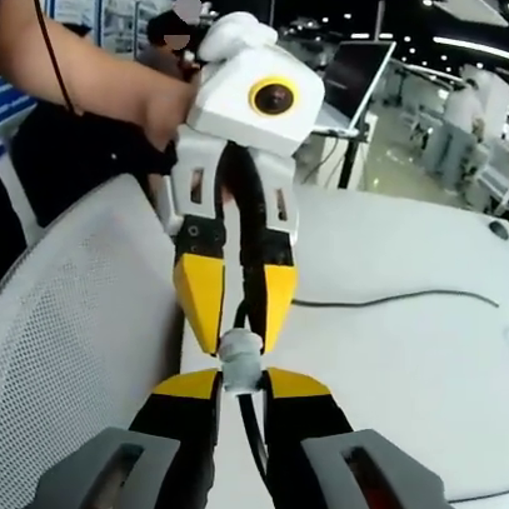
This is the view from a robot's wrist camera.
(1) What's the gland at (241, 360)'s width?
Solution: 0.7 in.
